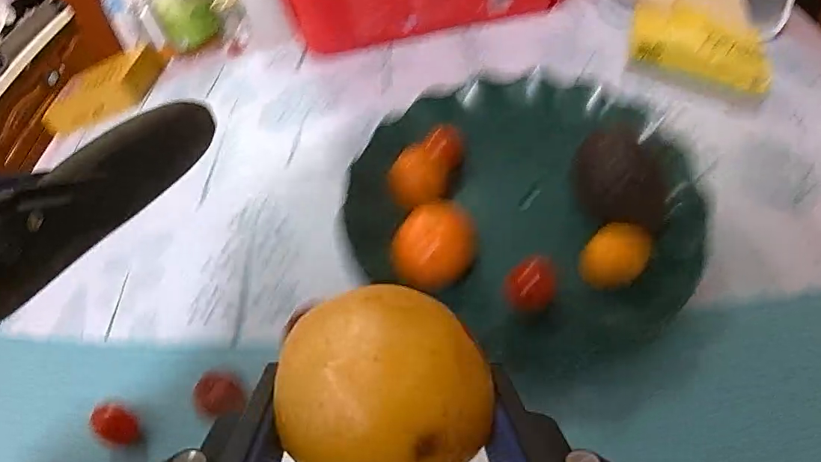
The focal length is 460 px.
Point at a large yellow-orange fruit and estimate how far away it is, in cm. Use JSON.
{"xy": [384, 395], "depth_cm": 8.4}
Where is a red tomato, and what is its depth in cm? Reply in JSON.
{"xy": [530, 287], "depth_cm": 23.1}
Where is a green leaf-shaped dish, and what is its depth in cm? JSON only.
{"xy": [525, 129], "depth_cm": 32.2}
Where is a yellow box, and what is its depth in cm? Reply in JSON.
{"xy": [114, 84], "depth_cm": 49.2}
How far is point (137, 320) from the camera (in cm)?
31.2
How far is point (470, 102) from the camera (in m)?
0.34
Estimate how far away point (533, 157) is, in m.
0.31
